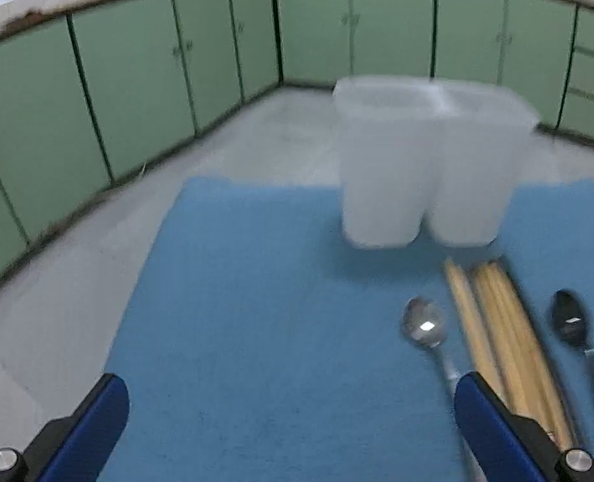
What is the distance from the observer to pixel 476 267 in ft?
1.011

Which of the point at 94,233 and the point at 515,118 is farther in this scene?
the point at 94,233

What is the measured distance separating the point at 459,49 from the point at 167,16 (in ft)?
4.739

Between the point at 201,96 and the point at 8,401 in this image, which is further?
the point at 201,96

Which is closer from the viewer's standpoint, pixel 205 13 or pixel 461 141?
pixel 461 141

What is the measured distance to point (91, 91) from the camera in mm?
1221

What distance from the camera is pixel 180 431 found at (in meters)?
0.214

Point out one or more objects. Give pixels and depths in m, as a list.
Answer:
- metal spoon (426, 329): 0.261 m
- black spoon (580, 343): 0.234 m
- blue mat (277, 362): 0.253 m
- white two-compartment holder (428, 164): 0.280 m

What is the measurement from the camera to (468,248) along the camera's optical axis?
0.330 m

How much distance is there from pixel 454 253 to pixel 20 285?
130.6 cm

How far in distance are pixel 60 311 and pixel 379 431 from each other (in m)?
1.070

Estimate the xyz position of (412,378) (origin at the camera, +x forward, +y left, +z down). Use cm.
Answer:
(23.5, -7.4, 8.7)

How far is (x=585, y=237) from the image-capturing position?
13.26 inches

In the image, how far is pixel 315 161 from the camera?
156.3 centimetres

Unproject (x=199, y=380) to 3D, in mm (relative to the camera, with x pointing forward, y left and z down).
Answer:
(244, 64, 91)

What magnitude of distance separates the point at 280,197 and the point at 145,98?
131.1 centimetres

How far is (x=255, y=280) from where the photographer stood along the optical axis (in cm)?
31.6

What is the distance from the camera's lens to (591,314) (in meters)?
0.258
